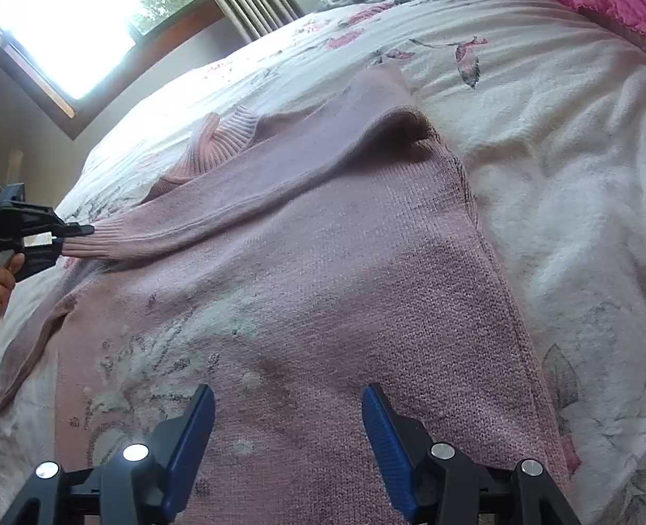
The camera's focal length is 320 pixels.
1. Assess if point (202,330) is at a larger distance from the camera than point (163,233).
no
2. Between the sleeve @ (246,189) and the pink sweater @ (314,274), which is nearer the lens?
the pink sweater
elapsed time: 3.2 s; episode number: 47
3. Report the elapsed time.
3.2 s
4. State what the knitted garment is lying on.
a bed with a floral cover
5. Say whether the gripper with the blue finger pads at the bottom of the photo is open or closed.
The gripper is open.
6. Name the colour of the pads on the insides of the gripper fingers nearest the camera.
blue
